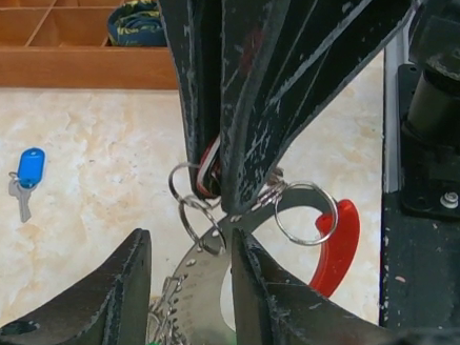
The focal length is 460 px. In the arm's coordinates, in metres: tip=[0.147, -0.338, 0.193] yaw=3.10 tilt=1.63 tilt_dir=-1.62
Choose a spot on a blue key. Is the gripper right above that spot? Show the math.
Blue key: at (31, 168)
Where the gripper would land: (195, 269)
Offset right in the image ≈ -0.164 m
Offset up in the image ≈ 0.209 m
Image right, in the arm's axes = (cos(yaw), sin(yaw)) = (cos(3.10), sin(3.10)) = (-0.999, 0.042)
Image up, in the arm's axes = (-sin(yaw), cos(yaw)) = (-0.042, -0.999)
Move = offset right × image right + offset up × image up = -0.164 × (-0.999, 0.042) + 0.209 × (-0.042, -0.999) = (0.155, -0.216) m
Target = tip + move = (0.147, -0.338) + (0.155, -0.216) = (0.302, -0.554) m
Distance to move = √(0.155² + (-0.216)²) = 0.266 m
Lined up (within 0.02 m)? 0.266 ≥ 0.02, so no
